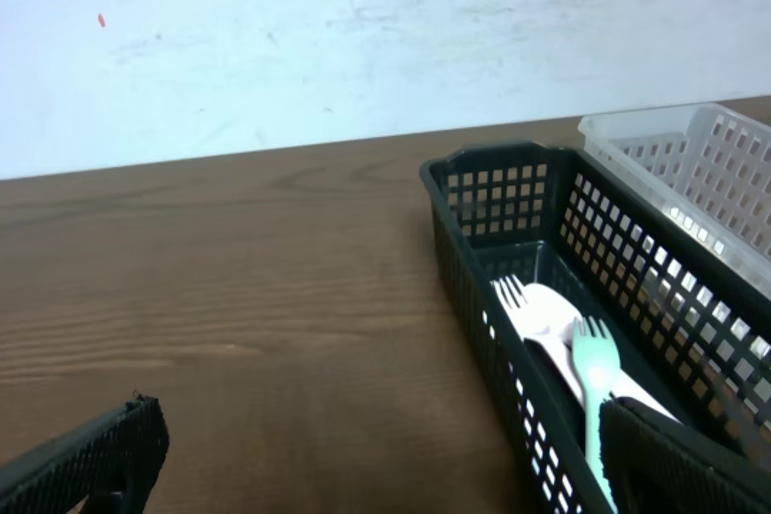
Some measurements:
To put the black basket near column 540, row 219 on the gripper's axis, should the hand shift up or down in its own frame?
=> down
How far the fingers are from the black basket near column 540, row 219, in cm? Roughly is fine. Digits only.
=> 33
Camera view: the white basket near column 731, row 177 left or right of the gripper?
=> right
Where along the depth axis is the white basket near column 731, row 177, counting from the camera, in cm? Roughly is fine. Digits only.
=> 37
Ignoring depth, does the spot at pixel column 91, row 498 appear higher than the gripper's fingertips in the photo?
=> no
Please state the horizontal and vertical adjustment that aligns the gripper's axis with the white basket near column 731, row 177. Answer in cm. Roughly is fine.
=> 29 right, 3 down
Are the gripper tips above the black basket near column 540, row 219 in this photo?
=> no
